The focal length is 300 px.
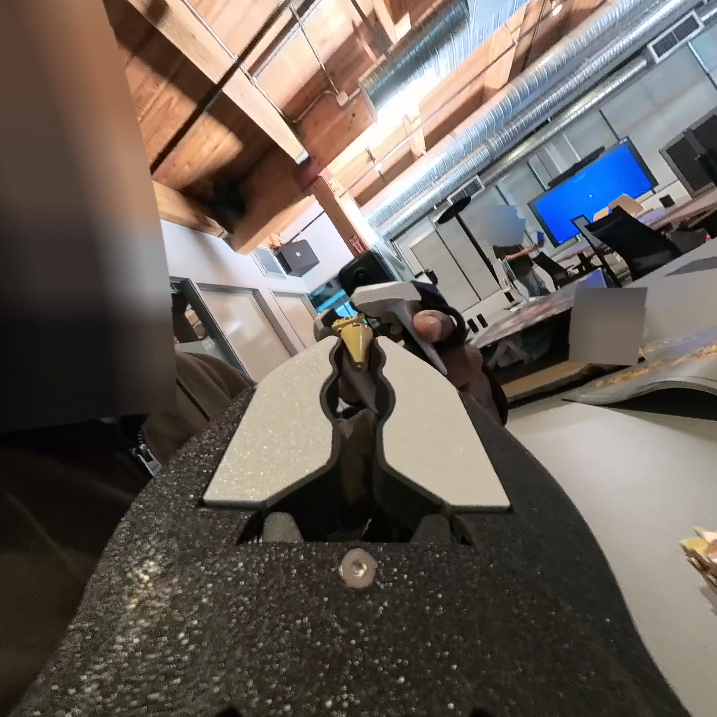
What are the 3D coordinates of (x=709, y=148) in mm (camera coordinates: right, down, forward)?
(1633, -975, 1399)

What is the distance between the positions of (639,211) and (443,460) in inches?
159.26

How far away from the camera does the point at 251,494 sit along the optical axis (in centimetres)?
6.5

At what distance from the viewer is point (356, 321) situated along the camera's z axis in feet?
0.47

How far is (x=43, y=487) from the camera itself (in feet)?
0.61

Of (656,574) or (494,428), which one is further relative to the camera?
(656,574)

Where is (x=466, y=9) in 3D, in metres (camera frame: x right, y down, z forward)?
(0.735, -2.375, 2.045)

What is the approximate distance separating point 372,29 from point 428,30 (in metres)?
0.46

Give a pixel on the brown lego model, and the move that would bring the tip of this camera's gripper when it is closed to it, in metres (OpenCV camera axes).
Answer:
(704,558), offset (0.127, 0.081, -0.035)

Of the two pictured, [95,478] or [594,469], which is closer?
[95,478]

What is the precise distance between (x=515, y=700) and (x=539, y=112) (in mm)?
6049

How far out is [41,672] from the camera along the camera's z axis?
0.14 metres

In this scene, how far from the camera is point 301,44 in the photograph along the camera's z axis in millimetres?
2439

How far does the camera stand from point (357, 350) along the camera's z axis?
0.13 meters

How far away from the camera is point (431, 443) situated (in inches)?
3.06

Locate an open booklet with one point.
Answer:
(640, 380)

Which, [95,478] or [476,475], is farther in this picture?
[95,478]

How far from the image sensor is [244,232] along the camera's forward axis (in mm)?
3465

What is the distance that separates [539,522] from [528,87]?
5.49 meters
